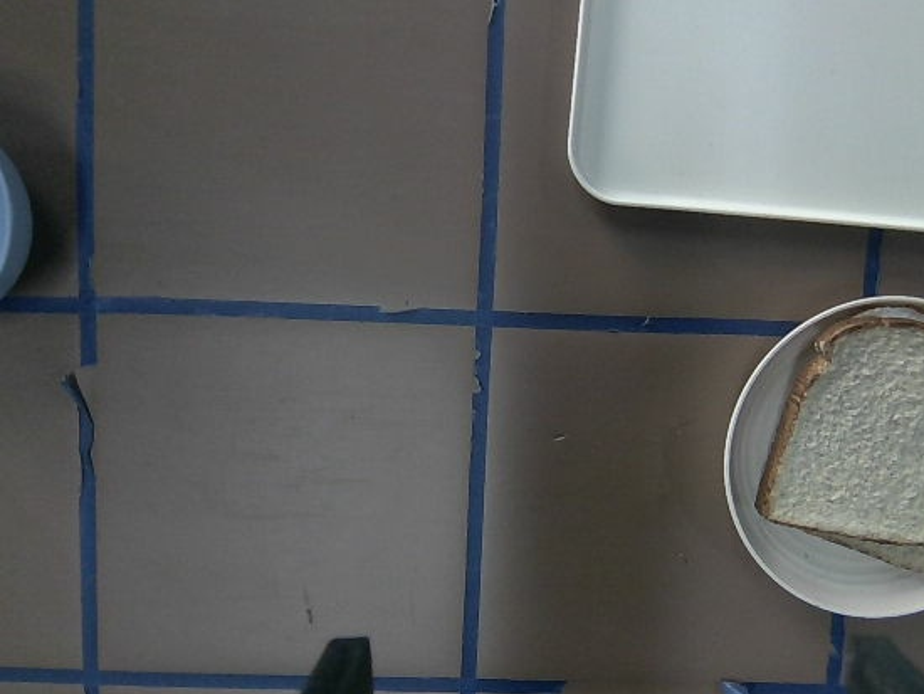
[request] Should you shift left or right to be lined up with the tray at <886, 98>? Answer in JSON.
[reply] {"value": "right"}
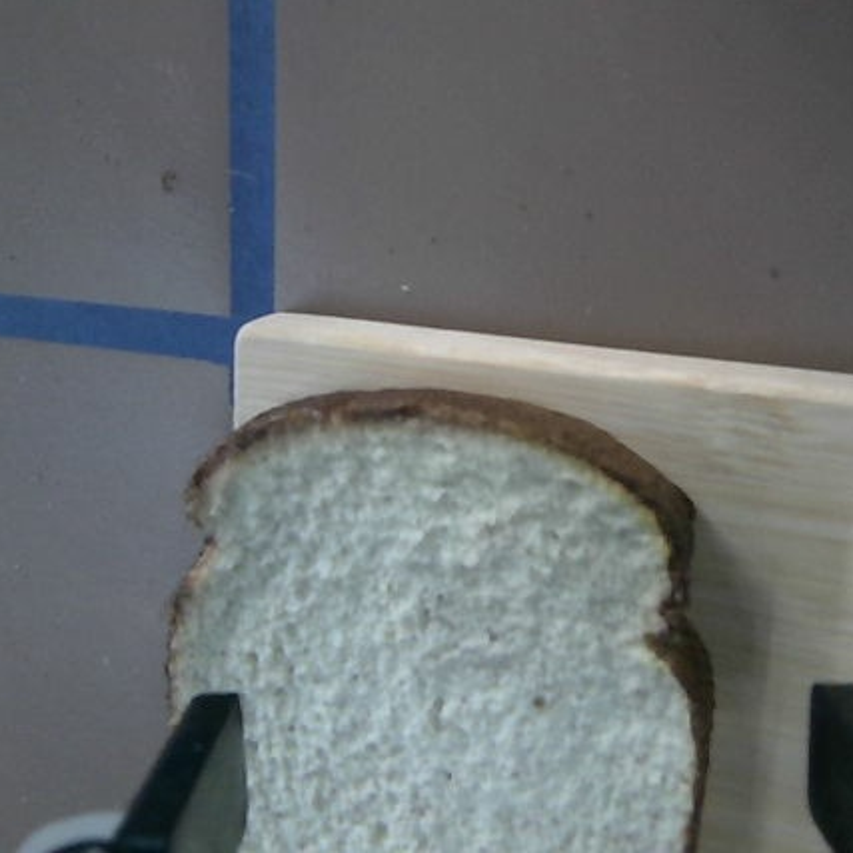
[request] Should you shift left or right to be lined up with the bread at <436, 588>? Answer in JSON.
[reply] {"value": "left"}
